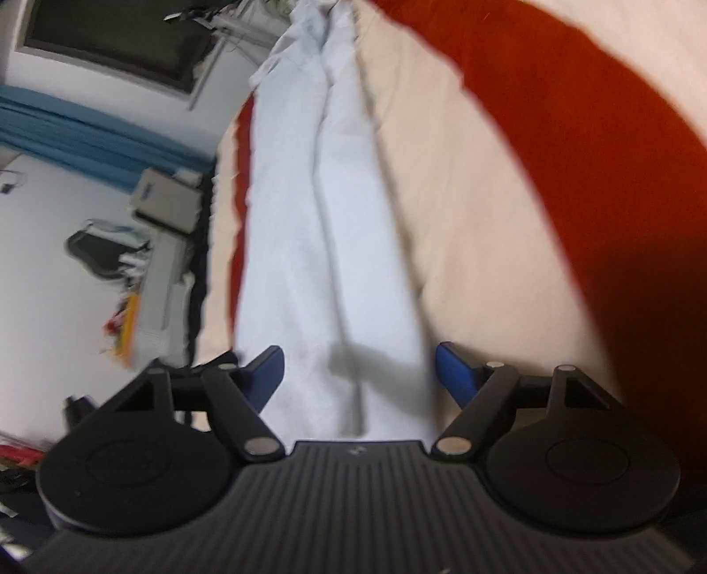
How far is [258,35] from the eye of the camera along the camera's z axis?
3.659ft

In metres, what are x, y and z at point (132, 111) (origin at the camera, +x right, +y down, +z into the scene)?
(-1.376, -0.988, 1.457)

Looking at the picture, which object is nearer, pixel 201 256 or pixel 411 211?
pixel 411 211

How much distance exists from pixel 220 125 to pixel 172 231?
831mm

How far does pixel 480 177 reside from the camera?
15.9cm

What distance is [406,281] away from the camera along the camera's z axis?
0.582 feet

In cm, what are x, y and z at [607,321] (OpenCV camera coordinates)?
(9.6, 1.8, 10.0)

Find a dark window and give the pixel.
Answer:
(110, 39)

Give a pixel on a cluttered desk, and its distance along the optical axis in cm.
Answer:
(154, 291), 123.0 cm

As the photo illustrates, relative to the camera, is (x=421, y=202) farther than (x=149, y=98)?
No

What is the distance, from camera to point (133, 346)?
1.070 meters

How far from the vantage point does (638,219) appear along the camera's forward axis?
9.5 cm

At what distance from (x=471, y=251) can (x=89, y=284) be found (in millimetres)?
1935

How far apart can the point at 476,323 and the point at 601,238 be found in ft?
0.229

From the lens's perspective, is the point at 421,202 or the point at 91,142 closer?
the point at 421,202

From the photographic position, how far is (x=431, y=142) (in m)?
0.191

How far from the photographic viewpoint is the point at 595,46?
10.9cm

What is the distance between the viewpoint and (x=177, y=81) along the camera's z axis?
1.471 m

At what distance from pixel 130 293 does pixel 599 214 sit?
175.0 centimetres
